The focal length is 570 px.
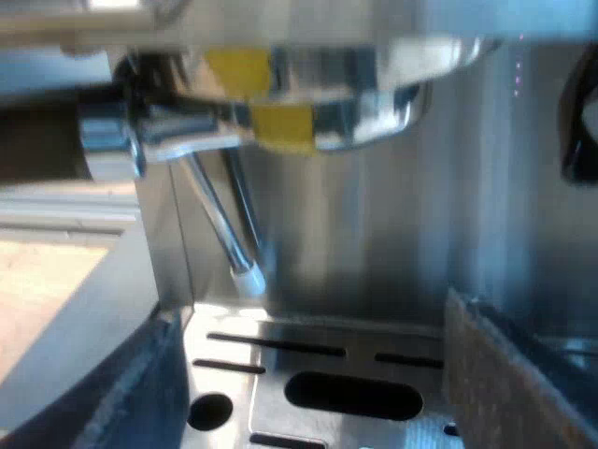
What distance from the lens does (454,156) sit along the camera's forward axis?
0.213 m

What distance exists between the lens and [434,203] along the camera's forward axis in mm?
225

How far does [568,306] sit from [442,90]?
0.105 m

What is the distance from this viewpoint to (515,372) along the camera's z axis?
0.088 metres

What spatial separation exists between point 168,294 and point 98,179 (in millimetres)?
145

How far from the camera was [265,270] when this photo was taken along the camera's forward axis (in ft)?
0.867

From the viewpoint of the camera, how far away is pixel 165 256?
0.282 meters

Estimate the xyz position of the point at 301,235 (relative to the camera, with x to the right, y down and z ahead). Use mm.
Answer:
(-3, 0, 250)

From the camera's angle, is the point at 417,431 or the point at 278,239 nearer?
the point at 417,431

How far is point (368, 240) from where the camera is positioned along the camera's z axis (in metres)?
0.243

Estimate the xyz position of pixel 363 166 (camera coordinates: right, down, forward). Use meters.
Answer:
(0.022, -0.027, 0.224)

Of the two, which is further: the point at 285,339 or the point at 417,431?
the point at 285,339

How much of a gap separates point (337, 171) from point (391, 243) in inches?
1.56

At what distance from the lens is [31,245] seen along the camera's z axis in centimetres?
45.0

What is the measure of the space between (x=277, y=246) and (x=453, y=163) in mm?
86

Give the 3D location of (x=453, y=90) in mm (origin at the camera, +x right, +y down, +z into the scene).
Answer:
(51, -51, 202)

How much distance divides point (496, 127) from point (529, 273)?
6.4 centimetres

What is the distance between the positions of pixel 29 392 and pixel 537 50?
0.821ft

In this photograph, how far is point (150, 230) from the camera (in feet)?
0.905

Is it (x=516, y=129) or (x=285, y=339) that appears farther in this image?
(x=285, y=339)

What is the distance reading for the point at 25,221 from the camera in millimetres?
461
